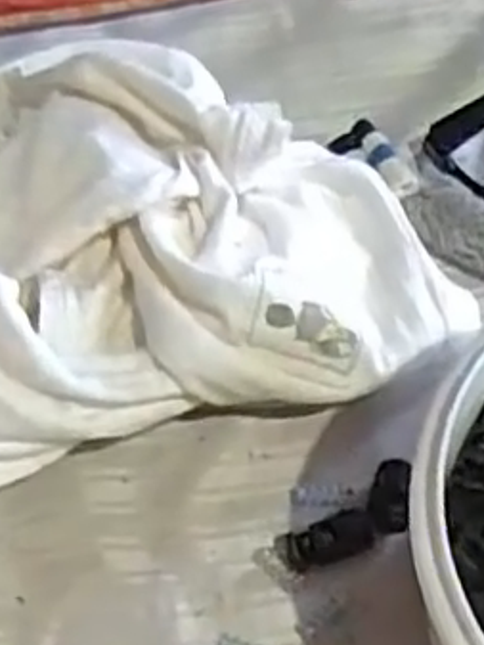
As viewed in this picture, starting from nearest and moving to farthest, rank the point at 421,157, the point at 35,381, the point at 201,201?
the point at 35,381, the point at 201,201, the point at 421,157

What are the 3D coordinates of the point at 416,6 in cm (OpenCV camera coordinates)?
(7.3, -13.3, 48.7)

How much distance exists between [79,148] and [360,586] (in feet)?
0.572

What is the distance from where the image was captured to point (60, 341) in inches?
13.55

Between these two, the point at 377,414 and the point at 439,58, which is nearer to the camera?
the point at 377,414

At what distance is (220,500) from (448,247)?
0.127m

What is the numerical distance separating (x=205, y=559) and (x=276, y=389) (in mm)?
59

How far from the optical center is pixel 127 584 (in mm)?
346

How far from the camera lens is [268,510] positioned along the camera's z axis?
364 millimetres

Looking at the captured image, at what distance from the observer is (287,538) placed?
1.164 feet

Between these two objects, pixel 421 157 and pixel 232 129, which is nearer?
pixel 232 129

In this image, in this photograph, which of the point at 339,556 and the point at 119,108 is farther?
the point at 119,108

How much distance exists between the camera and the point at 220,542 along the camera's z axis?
1.172ft

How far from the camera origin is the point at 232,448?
1.228 ft

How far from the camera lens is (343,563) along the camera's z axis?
34.9cm

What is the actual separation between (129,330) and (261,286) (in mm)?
51

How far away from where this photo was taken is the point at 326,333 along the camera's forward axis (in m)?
0.352

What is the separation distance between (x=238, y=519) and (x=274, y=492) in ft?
0.051

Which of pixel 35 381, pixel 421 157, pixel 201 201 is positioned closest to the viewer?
pixel 35 381

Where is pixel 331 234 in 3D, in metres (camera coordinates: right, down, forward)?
(0.031, -0.031, 0.396)

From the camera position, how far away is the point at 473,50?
18.49 inches

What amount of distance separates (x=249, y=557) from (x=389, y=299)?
101mm

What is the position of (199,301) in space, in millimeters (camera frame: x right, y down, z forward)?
(-13, -6, 352)
